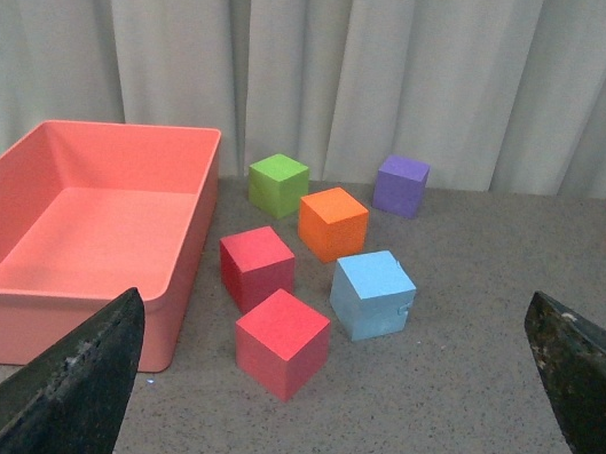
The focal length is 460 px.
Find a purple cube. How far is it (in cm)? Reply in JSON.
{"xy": [402, 176], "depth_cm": 62.7}
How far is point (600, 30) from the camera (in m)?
0.584
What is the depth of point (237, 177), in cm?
73.3
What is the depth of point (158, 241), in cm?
57.4
